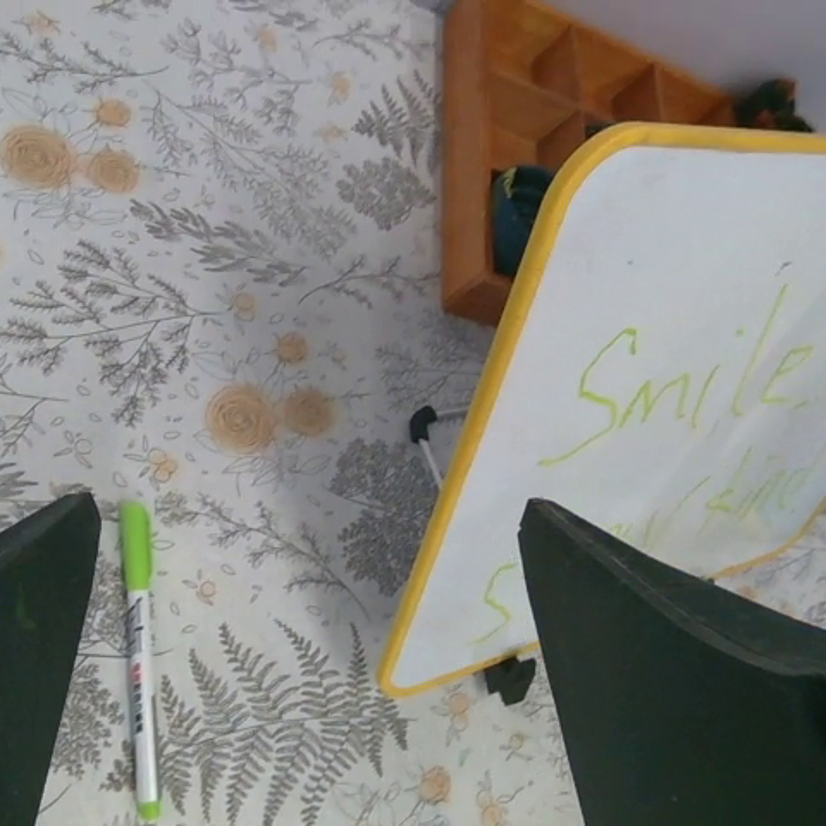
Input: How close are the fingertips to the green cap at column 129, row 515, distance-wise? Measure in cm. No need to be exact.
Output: ~23 centimetres
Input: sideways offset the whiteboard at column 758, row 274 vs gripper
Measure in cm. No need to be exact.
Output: right by 17 centimetres
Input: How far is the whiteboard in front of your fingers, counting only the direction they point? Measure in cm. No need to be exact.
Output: ~15 centimetres
